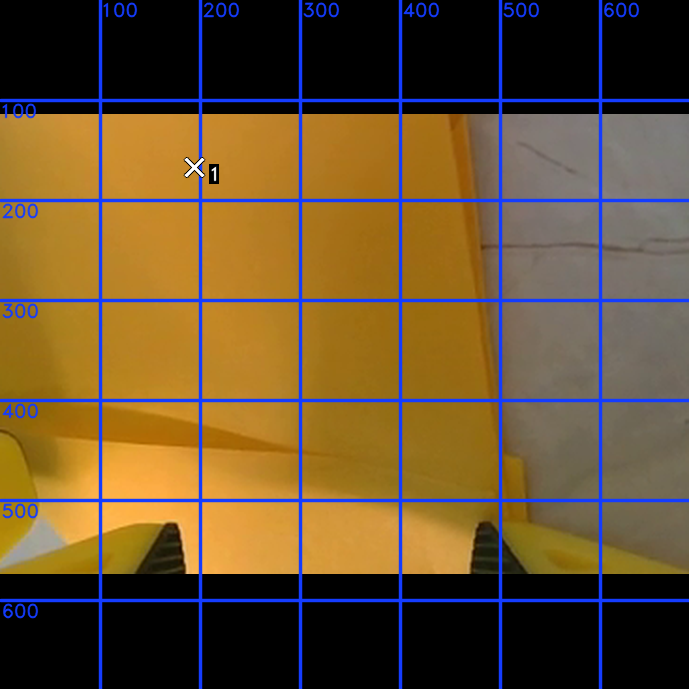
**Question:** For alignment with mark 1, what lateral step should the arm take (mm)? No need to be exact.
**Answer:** Maybe 18 millimetres left.

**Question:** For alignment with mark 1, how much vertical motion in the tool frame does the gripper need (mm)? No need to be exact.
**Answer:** Mark 1 is 42 millimetres up.

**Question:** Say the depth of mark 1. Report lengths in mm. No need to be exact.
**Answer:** That's 101 millimetres.

